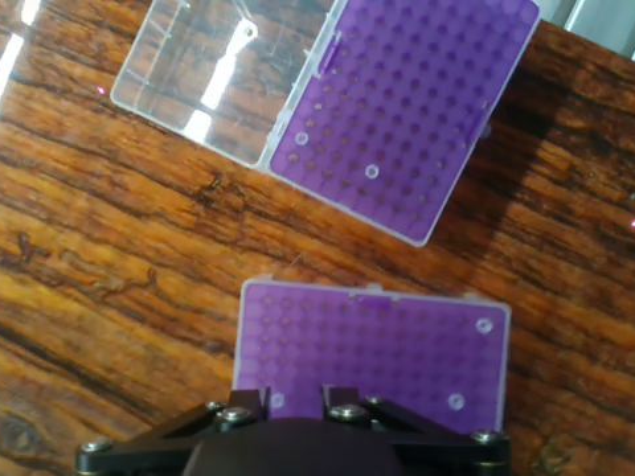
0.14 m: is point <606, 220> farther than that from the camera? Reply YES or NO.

YES

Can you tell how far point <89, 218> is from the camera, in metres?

0.319

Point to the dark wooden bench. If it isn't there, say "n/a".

<50, 265>

